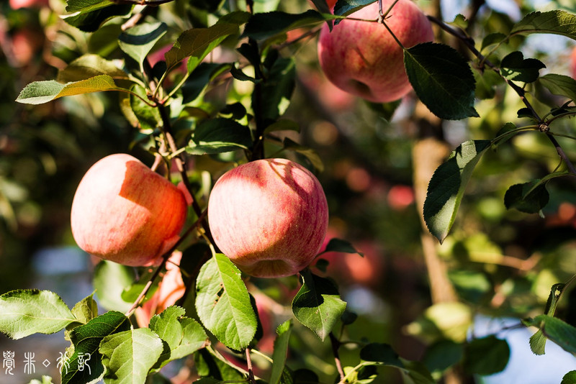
The blurred leaf located at column 64, row 89 is at a depth of 48.2 cm.
Seen from the camera, the apple located at column 268, row 216 lies at a depth of 50.2 cm.
The estimated depth of point column 266, row 211 from the camera is 50.3 cm.
The straight-line distance between the blurred leaf located at column 64, row 89 and point column 469, row 157 is 26.5 cm.
Point column 74, row 1 and the apple located at column 268, row 216 are 19.7 cm apart.
